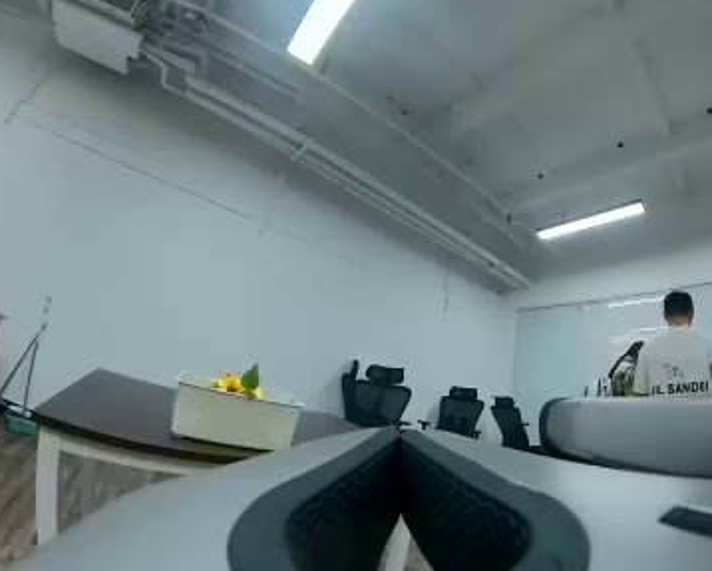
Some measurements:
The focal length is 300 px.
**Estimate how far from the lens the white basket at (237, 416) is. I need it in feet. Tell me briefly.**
Somewhere near 2.4 ft.

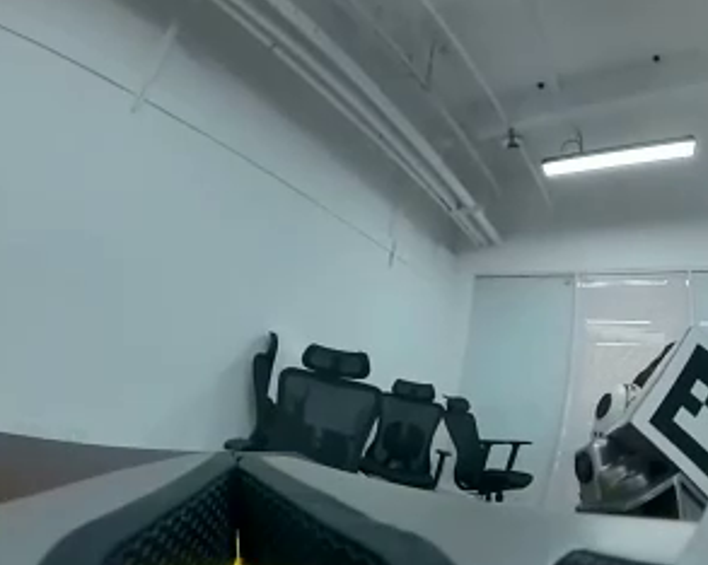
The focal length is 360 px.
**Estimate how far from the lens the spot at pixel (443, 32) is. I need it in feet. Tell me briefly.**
Somewhere near 8.8 ft.

